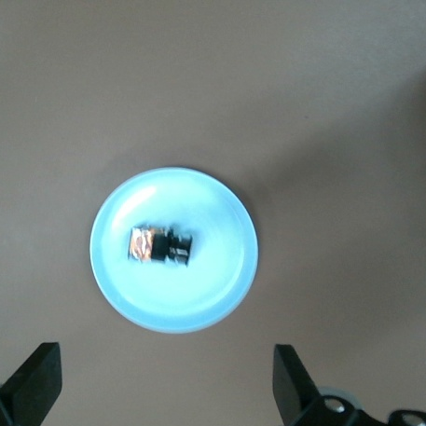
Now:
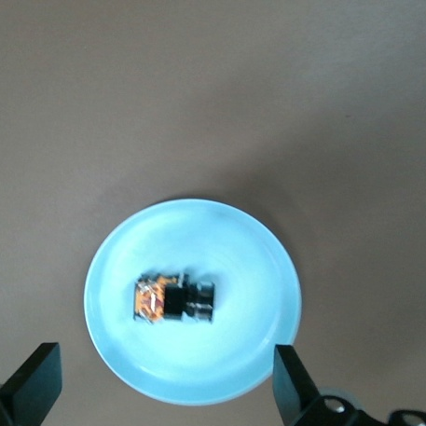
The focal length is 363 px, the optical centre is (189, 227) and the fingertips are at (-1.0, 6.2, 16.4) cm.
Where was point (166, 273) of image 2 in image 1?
[156, 225]
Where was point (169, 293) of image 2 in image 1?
[156, 239]
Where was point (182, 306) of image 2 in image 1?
[165, 251]
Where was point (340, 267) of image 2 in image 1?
[292, 237]
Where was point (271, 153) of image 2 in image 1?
[247, 141]
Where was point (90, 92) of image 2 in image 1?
[110, 79]
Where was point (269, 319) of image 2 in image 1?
[233, 270]
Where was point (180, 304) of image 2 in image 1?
[164, 249]
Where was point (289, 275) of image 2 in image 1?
[251, 238]
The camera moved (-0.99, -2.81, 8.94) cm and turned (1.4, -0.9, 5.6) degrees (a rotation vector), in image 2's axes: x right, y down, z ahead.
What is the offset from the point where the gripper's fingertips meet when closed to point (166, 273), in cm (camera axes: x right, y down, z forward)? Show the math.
In image 1: (156, 225)
Lens distortion: small
Corrected for the turn = (156, 225) rotated by (-1.4, 0.9, -5.6) degrees = (162, 237)
Disparity in y = 237 − 273 = -36 px
Pixels from centre = 237 − 227 = 10 px
Depth = (focal length × move down − pixels from centre × move ahead) / disparity = (363 × (-2.81) − 10 × 8.94) / (-36) = (-1020.03 − 89.4) / (-36) = -1109.43 / (-36) = 30.8 cm
Right of the camera = (x − centre x) × depth / focal length = (166 − 189) × 30.8 / 363 = -2.0 cm
Down from the camera = (y − centre y) × depth / focal length = (273 − 227) × 30.8 / 363 = 3.9 cm
From the fingertips = (right, down, depth) − fingertips = (-2.0, 3.9, 30.8) − (-1.0, 6.2, 16.4) = (-1.0, -2.3, 14.4) cm
Between the fingers? no
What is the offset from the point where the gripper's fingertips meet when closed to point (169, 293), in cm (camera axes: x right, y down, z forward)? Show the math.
In image 1: (156, 239)
Lens distortion: small
Corrected for the turn = (156, 239) rotated by (-1.4, 0.9, -5.6) degrees = (163, 251)
Disparity in y = 251 − 293 = -42 px
Pixels from centre = 251 − 227 = 24 px
Depth = (focal length × move down − pixels from centre × move ahead) / disparity = (363 × (-2.81) − 24 × 8.94) / (-42) = (-1020.03 − 214.56) / (-42) = -1234.59 / (-42) = 29.4 cm
Right of the camera = (x − centre x) × depth / focal length = (169 − 189) × 29.4 / 363 = -1.6 cm
Down from the camera = (y − centre y) × depth / focal length = (293 − 227) × 29.4 / 363 = 5.3 cm
From the fingertips = (right, down, depth) − fingertips = (-1.6, 5.3, 29.4) − (-1.0, 6.2, 16.4) = (-0.6, -0.9, 13.0) cm
Between the fingers? no
